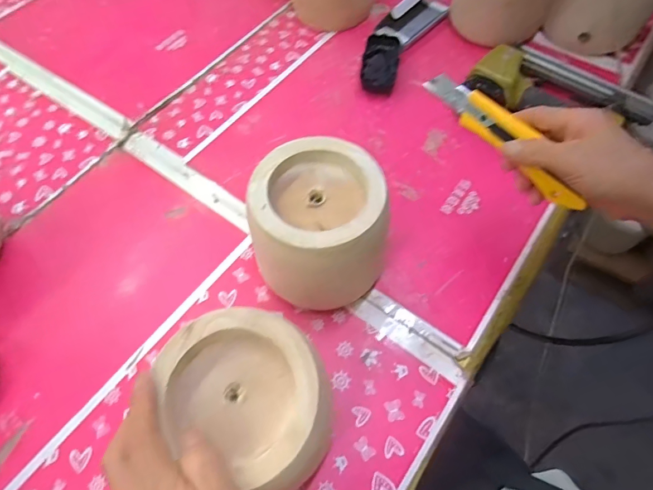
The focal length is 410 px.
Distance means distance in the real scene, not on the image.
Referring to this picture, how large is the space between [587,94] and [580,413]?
2.827 feet

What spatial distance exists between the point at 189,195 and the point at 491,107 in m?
0.357

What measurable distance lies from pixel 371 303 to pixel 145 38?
59.3cm

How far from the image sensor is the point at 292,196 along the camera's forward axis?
1.237 ft

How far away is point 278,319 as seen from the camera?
300mm

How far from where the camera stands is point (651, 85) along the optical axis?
120.1cm

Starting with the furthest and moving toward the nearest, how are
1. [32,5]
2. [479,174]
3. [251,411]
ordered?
[32,5]
[479,174]
[251,411]

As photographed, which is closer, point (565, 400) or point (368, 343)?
point (368, 343)

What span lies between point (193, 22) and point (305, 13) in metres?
0.195

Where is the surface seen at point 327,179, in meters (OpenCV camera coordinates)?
(0.001, -0.061, 0.385)

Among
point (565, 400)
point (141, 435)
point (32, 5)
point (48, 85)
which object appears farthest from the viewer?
point (565, 400)

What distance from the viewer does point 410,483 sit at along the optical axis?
0.371 m

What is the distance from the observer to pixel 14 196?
1.695 feet

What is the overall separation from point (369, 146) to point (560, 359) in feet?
2.865

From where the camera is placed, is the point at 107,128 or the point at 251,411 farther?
the point at 107,128

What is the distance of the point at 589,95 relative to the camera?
0.571 m

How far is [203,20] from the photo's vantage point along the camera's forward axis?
70.0cm

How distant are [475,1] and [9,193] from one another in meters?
0.706

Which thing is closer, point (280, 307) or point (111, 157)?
point (280, 307)

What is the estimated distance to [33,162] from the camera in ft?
1.785

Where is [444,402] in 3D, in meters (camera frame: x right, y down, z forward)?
(0.114, 0.152, 0.403)

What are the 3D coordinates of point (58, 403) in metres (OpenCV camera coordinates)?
(-0.266, 0.158, 0.398)

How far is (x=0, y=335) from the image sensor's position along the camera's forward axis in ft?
1.368
